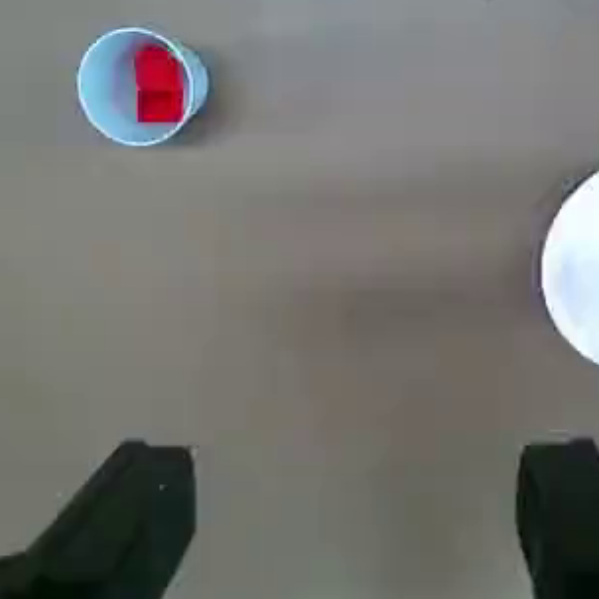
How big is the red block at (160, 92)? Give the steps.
Real span: about 5.7 cm
Edge pixels: (160, 44), (160, 123)
Span in pixels = 123 - 44 = 79 px
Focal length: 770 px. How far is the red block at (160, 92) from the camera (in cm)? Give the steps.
Distance from the camera = focal length * real span / span in pixels = 770 * 5.7 / 79 = 55.6 cm
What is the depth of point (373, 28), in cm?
57.2
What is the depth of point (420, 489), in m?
0.661
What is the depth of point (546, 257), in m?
0.596
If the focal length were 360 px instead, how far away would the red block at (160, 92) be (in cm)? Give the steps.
Distance from the camera = focal length * real span / span in pixels = 360 * 5.7 / 79 = 26.0 cm
